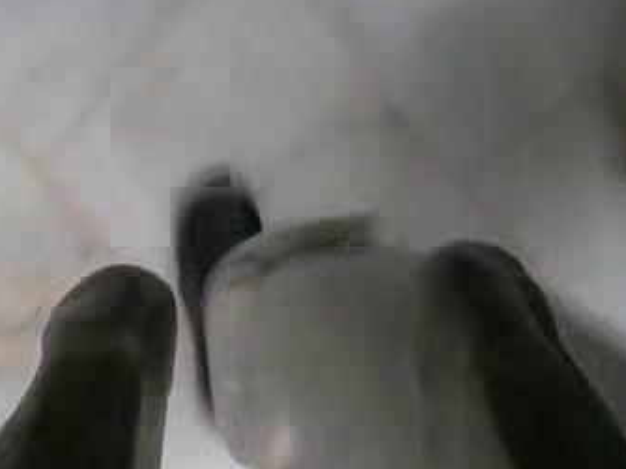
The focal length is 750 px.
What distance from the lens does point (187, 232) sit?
583 mm

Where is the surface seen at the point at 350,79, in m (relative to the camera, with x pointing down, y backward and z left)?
(-0.125, -0.626, -0.029)

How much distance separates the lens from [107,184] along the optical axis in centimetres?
58.6

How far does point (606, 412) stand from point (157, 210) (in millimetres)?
545

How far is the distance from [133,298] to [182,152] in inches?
20.82

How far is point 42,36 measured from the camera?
0.57 metres

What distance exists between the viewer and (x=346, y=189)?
627 millimetres

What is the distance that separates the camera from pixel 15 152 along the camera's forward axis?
0.57m

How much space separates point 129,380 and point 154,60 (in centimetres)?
55.7

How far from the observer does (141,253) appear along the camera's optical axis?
0.59 metres

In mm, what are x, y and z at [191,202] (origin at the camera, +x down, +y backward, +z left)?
(-24, -591, 97)

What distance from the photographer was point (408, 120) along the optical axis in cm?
63.9

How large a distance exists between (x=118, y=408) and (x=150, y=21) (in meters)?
0.57

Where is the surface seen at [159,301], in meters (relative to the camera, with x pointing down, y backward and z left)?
(0.008, -0.087, 0.018)

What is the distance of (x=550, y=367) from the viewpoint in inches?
3.01

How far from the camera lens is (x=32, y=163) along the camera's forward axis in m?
0.57
